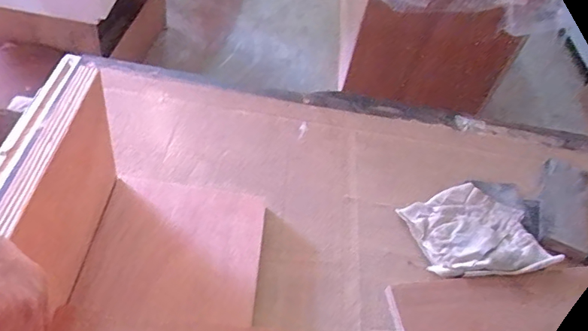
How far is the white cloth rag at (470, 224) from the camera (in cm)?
58.0
